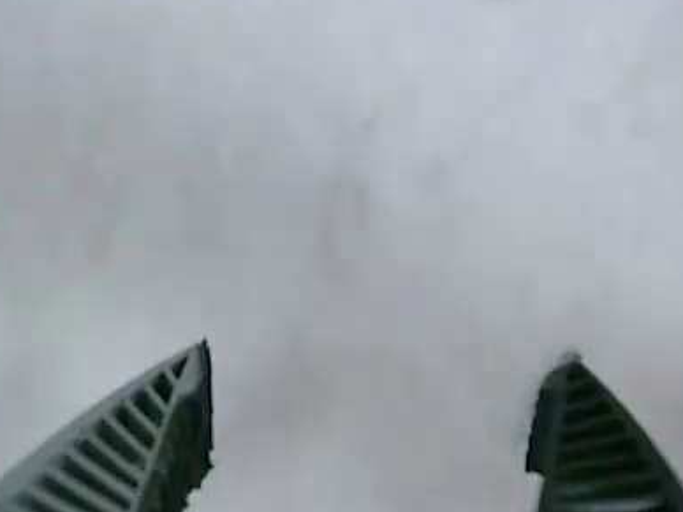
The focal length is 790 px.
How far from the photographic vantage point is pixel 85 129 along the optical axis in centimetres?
14.8

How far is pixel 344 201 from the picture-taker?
0.15 m

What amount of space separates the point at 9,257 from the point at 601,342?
0.383 ft

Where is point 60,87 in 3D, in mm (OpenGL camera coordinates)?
(-53, 32, -146)

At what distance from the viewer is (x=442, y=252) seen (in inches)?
6.22

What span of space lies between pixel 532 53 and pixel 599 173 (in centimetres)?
2.6

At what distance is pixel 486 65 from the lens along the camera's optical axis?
15.5cm

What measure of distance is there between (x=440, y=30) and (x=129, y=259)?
0.243 ft

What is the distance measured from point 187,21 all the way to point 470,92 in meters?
0.06

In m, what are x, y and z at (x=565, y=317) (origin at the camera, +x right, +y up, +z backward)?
(0.043, -0.012, -0.162)

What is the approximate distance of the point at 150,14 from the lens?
14.7cm

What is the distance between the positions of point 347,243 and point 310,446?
41mm

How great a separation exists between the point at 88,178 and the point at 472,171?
7.4cm

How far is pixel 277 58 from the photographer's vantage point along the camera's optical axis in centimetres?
15.0

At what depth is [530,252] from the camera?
0.16 m

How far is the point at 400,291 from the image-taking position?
0.518 feet

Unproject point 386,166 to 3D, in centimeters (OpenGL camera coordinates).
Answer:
(0.9, 1.7, -15.5)

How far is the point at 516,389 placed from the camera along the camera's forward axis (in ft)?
0.53
